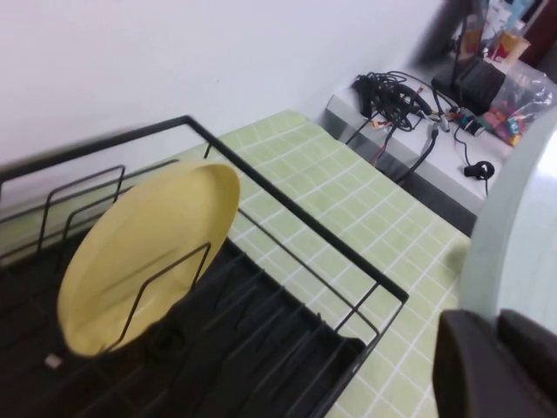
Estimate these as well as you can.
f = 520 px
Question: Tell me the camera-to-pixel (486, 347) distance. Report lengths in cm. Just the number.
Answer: 9.2

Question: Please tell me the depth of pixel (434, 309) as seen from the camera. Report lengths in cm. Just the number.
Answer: 73.4

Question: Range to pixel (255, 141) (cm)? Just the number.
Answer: 90.0

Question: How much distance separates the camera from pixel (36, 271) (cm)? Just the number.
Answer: 53.4

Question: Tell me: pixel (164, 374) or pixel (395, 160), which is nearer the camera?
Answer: pixel (164, 374)

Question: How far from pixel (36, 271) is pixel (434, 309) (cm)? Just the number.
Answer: 50.8

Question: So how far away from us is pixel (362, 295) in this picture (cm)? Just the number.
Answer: 71.1

